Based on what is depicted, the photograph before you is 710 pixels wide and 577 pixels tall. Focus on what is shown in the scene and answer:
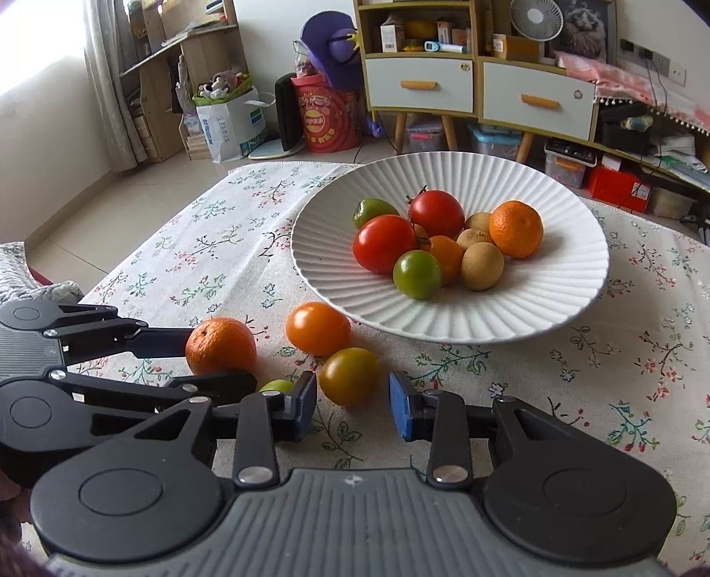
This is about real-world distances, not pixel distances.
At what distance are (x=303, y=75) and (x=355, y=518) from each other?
145.0cm

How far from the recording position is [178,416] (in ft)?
0.26

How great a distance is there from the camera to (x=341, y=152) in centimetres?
124.9

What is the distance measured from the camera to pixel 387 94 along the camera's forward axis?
0.97 meters

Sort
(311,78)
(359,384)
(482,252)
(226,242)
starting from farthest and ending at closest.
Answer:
(311,78), (226,242), (482,252), (359,384)

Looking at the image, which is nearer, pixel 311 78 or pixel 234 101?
pixel 311 78

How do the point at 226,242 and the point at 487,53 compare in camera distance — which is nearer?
the point at 226,242

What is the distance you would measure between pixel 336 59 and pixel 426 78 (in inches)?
14.37

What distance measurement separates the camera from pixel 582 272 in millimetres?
157

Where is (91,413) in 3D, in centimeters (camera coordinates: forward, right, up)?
(8.5, -9.3, -4.0)

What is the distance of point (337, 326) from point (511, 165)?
0.21 meters

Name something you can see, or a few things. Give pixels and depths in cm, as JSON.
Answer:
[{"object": "white plate", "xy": [510, 320], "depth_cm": 14.7}, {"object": "yellow-orange tomato", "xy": [349, 375], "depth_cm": 15.4}]

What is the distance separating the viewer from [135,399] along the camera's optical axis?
10.8cm

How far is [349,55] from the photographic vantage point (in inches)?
37.74

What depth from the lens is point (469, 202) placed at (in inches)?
9.98

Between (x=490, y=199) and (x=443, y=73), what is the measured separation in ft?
2.90

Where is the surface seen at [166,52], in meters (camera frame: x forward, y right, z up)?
(1.189, -1.014, 1.360)

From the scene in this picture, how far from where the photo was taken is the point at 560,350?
0.553 feet
